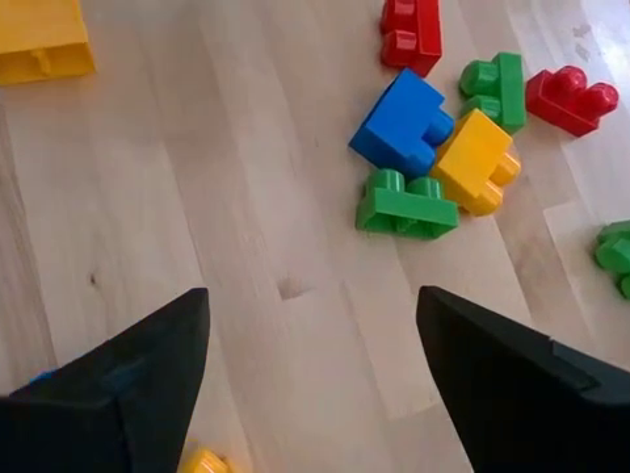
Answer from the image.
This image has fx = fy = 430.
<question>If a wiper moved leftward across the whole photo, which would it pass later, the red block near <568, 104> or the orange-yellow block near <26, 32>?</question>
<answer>the orange-yellow block</answer>
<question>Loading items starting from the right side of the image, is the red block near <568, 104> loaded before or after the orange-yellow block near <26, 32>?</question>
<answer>before</answer>
